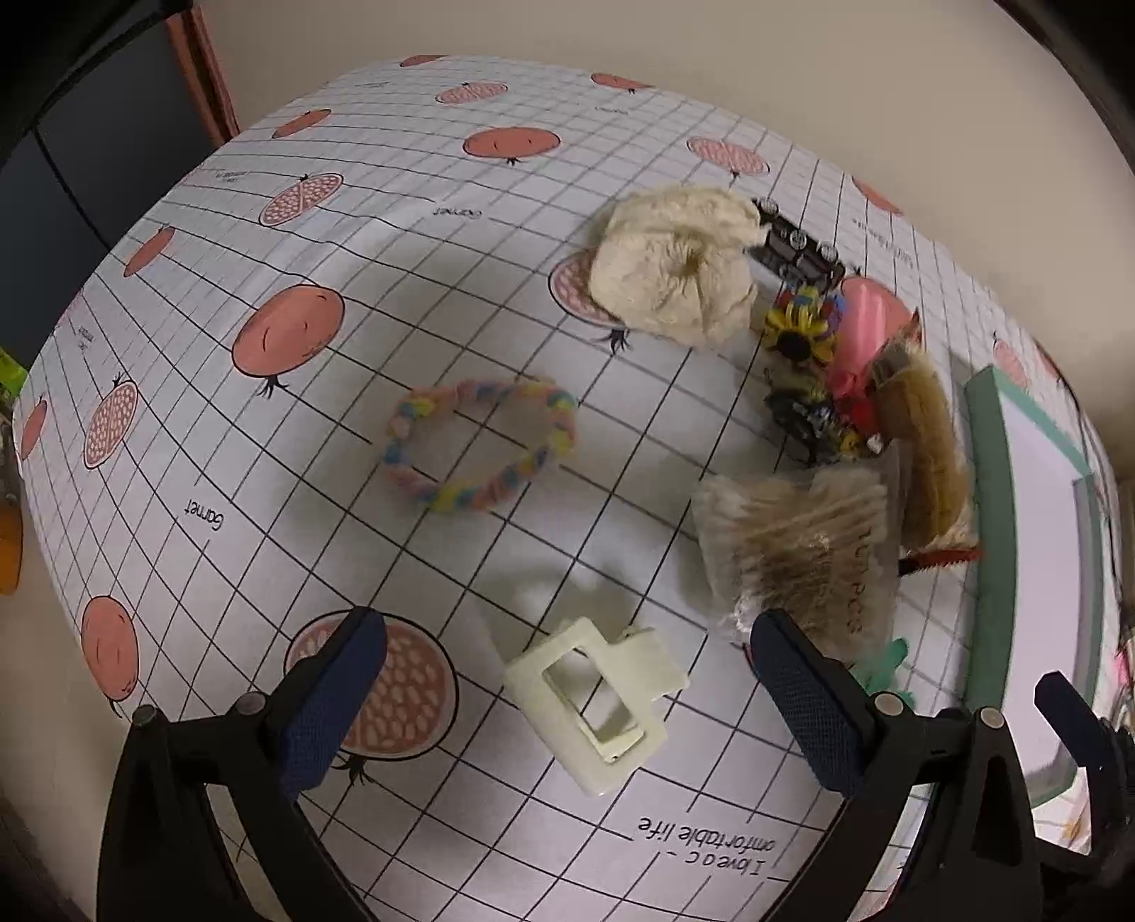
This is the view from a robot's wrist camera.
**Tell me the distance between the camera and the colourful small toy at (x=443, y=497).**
16.2 centimeters

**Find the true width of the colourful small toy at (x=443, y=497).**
7.1 centimeters

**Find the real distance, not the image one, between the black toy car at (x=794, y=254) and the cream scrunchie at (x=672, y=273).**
8.6 centimeters

